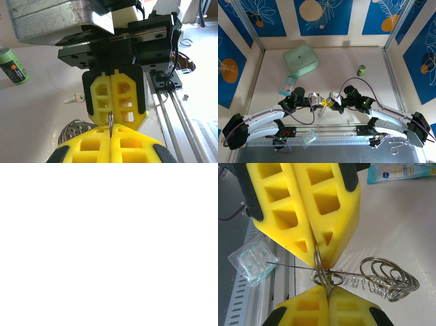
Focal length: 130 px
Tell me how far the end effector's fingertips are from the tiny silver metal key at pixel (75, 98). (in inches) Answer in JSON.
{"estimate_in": 10.6}
